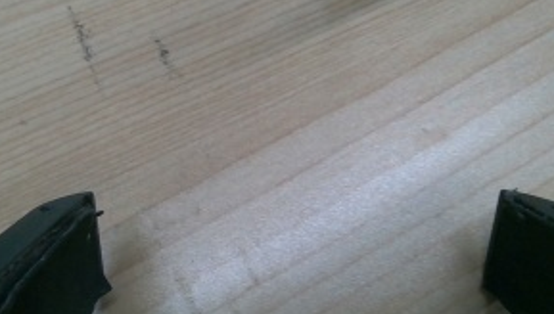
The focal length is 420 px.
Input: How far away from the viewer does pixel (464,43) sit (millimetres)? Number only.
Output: 140
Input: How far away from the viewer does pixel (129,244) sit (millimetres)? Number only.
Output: 109
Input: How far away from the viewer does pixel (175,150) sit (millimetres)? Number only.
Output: 119
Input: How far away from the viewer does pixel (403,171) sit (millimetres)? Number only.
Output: 122
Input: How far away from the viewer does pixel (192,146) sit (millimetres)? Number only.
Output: 119
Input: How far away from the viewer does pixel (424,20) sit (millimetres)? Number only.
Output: 143
